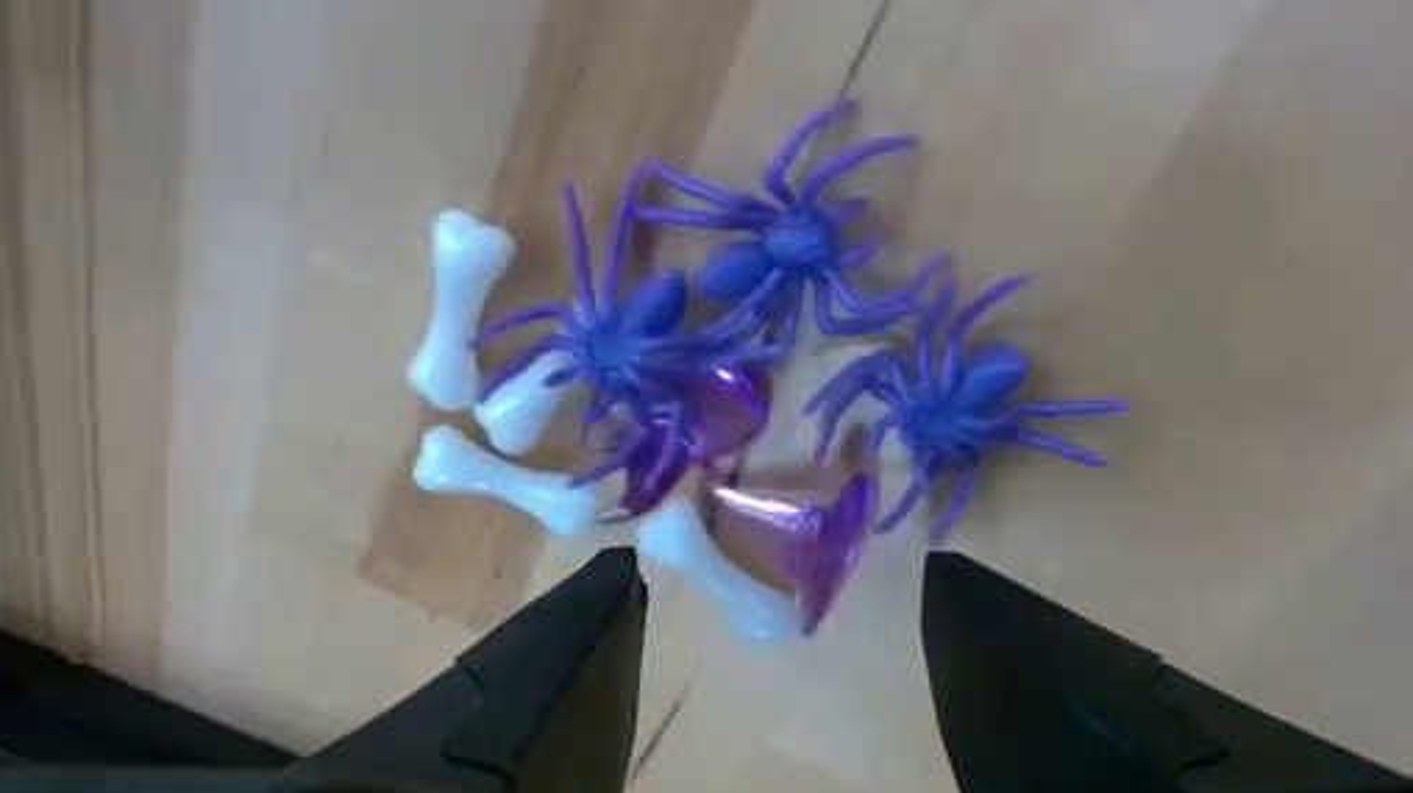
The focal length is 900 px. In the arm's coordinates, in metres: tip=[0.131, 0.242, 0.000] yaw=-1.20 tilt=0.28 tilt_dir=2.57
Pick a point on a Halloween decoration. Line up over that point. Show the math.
Halloween decoration: pixel (749, 390)
Spot straight below the gripper: (805, 554)
Error right in the picture ≈ -0.007 m
Error up in the picture ≈ 0.023 m
Picture right, in the arm's axes = (cos(yaw), sin(yaw)) = (cos(-1.20), sin(-1.20)) = (0.362, -0.932)
Picture up, in the arm's axes = (-sin(yaw), cos(yaw)) = (0.932, 0.362)
Move = error right × picture right + error up × picture up = -0.007 × (0.362, -0.932) + 0.023 × (0.932, 0.362) = (0.019, 0.015) m
New position = tip + move = (0.131, 0.242) + (0.019, 0.015) = (0.150, 0.257) m
Distance to move = √(0.019² + 0.015²) = 0.024 m
Lined up before moving (within 0.02 m)? 0.024 ≥ 0.02, so no
